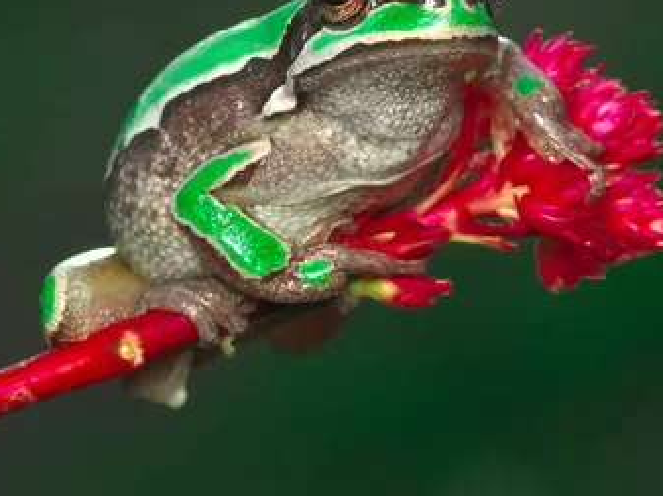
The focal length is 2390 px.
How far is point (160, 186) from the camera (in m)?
0.181
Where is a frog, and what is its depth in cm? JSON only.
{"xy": [298, 156], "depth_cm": 17.7}
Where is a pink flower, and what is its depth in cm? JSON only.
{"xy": [540, 189], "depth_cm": 17.3}
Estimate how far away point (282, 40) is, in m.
0.179
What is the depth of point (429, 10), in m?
0.169
